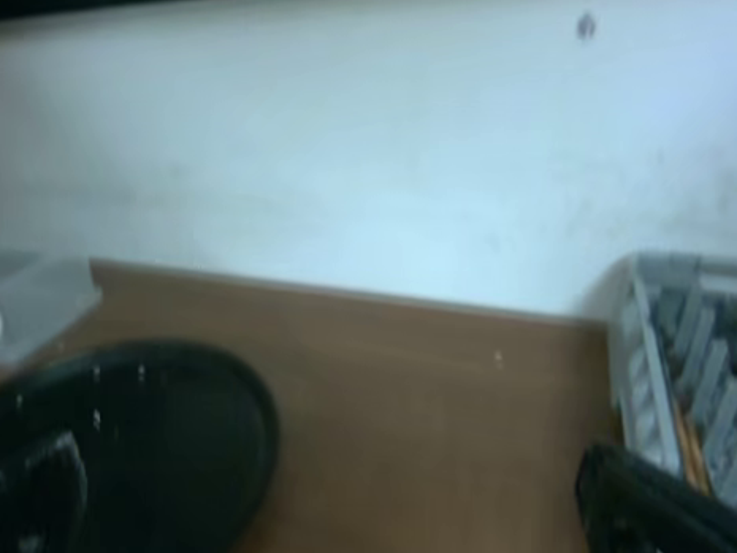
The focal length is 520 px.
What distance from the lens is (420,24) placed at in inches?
22.17

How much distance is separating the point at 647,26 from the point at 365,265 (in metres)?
0.412

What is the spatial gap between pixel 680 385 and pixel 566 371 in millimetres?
103

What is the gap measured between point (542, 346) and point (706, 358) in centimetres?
16.0

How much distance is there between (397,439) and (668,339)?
12.84 inches

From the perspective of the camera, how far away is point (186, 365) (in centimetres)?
59.2

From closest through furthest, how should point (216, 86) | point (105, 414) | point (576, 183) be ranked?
1. point (105, 414)
2. point (576, 183)
3. point (216, 86)

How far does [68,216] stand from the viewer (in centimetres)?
86.5

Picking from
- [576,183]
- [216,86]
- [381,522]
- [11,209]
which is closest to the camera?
[381,522]

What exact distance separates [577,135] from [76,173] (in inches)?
29.58

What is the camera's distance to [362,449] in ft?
1.579

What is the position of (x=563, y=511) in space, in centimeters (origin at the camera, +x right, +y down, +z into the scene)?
(15.3, 18.6, 42.2)

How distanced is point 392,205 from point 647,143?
0.286 m

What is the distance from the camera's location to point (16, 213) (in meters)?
0.905

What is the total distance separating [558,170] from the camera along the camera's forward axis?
23.28 inches

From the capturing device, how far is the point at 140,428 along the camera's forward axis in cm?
50.7

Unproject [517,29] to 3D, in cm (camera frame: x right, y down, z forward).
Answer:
(15.2, -25.5, 54.0)

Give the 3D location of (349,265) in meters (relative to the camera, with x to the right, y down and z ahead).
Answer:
(-0.029, -0.016, 0.732)

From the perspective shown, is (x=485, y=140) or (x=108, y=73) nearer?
(x=485, y=140)

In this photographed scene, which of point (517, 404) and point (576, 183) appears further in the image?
point (576, 183)

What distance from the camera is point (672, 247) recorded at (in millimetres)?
593

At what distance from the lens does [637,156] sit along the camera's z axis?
0.562 metres

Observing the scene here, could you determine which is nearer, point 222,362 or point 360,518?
point 360,518
